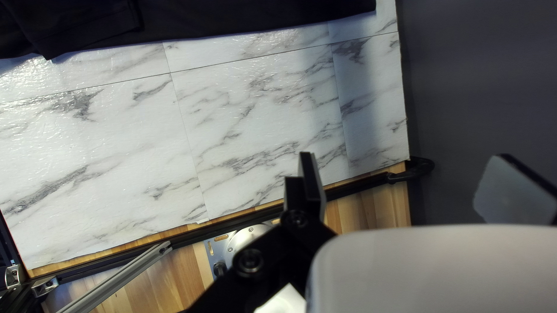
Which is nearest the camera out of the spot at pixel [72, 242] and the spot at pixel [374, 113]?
spot at pixel [72, 242]
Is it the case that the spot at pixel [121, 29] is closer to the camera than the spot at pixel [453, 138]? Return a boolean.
true
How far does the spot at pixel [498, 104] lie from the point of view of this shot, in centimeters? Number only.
51.9
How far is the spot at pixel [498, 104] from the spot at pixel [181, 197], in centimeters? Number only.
57.5
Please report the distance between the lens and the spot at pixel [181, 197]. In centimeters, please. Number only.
55.8
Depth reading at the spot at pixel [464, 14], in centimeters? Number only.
52.8
